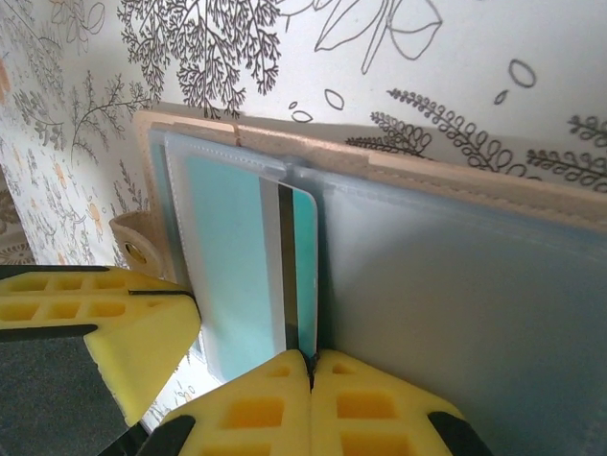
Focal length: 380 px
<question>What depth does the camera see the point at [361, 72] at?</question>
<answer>roughly 7.0 centimeters</answer>
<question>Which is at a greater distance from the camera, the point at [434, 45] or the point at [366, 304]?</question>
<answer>the point at [366, 304]</answer>
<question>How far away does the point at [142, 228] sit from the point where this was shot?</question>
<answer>roughly 15.2 centimeters</answer>
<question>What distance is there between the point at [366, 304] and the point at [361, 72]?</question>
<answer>roughly 4.6 centimeters</answer>
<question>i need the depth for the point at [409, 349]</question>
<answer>roughly 7.5 centimeters</answer>
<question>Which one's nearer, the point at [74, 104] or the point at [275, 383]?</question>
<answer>the point at [275, 383]</answer>
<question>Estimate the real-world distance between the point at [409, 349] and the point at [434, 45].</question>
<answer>roughly 5.6 centimeters</answer>
